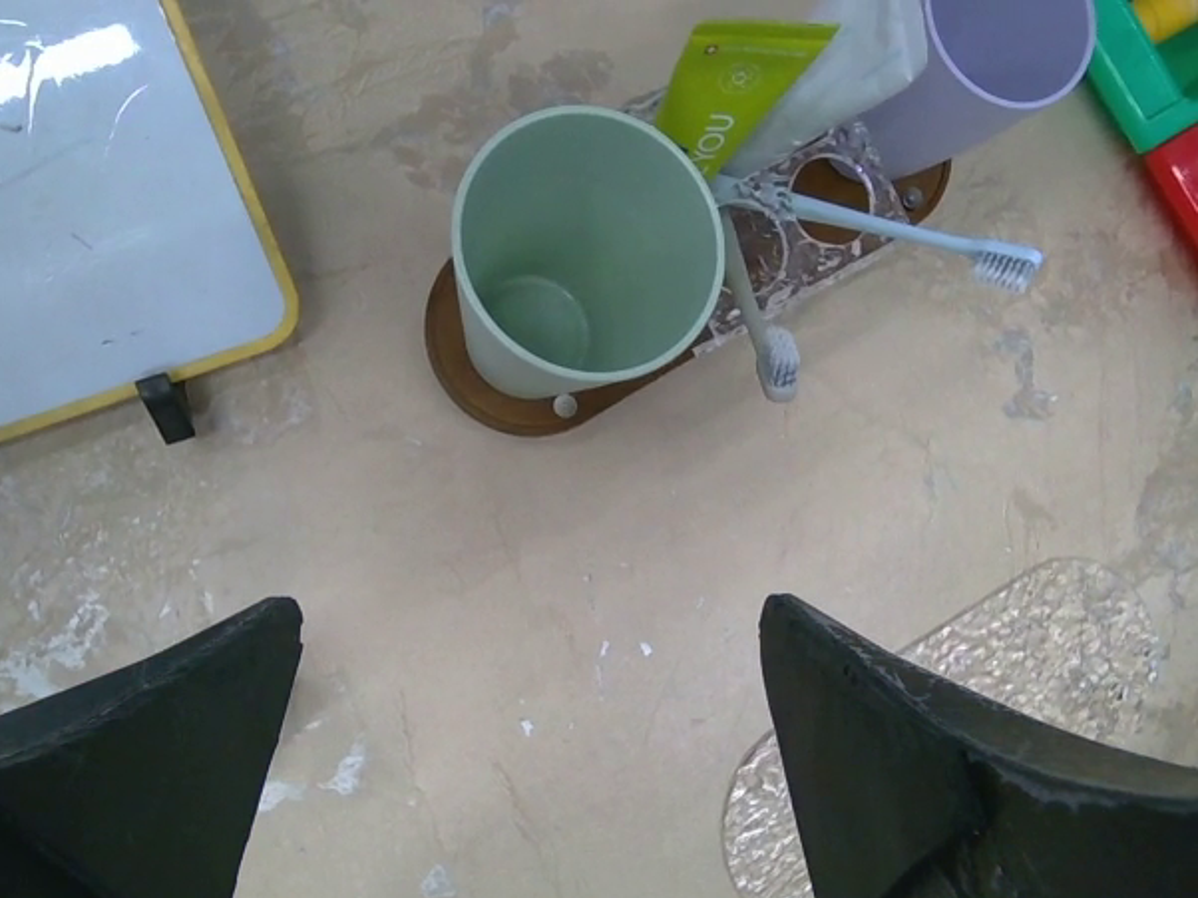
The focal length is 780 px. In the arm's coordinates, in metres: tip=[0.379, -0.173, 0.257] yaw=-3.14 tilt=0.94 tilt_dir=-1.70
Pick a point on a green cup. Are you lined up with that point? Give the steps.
Green cup: pixel (580, 249)
Spot straight below the gripper: (460, 581)
Offset right in the picture: about 0.043 m
Offset up in the picture: about 0.141 m
Picture right, in the arm's axes = (cos(yaw), sin(yaw)) = (cos(-3.14), sin(-3.14)) = (-1.000, -0.002)
Picture up, in the arm's axes = (-sin(yaw), cos(yaw)) = (0.002, -1.000)
Move = offset right * picture right + offset up * picture up = 0.043 * (-1.000, -0.002) + 0.141 * (0.002, -1.000) = (-0.043, -0.141) m
Goal = tip + move = (0.379, -0.173) + (-0.043, -0.141) = (0.336, -0.314) m
Distance to move = sqrt((-0.043)^2 + (-0.141)^2) = 0.147 m
Lined up (within 0.02 m)? 0.147 >= 0.02, so no
